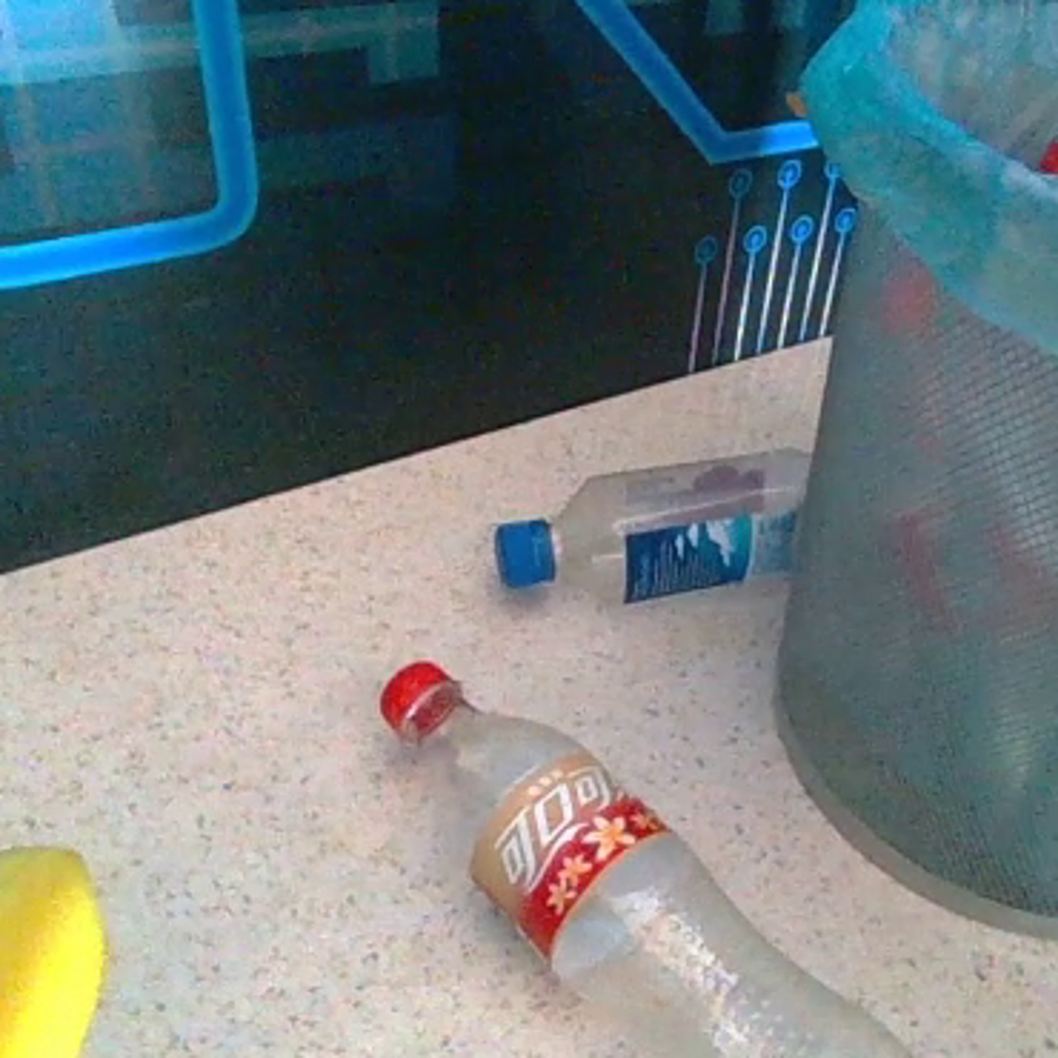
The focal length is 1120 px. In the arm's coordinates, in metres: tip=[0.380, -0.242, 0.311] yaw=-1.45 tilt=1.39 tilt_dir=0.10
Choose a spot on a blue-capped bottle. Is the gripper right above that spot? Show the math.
Blue-capped bottle: at (653, 530)
Where the gripper would land: below the picture
Error right in the picture: about 0.032 m
Error up in the picture: about 0.348 m
Picture right, in the arm's axes = (cos(yaw), sin(yaw)) = (cos(-1.45), sin(-1.45)) = (0.121, -0.993)
Picture up, in the arm's axes = (-sin(yaw), cos(yaw)) = (0.993, 0.121)
Move = error right * picture right + error up * picture up = 0.032 * (0.121, -0.993) + 0.348 * (0.993, 0.121) = (0.349, 0.010) m
Target = tip + move = (0.380, -0.242) + (0.349, 0.010) = (0.729, -0.232) m
Length of the move = sqrt(0.349^2 + 0.010^2) = 0.349 m
Lined up (within 0.02 m)? 0.349 >= 0.02, so no
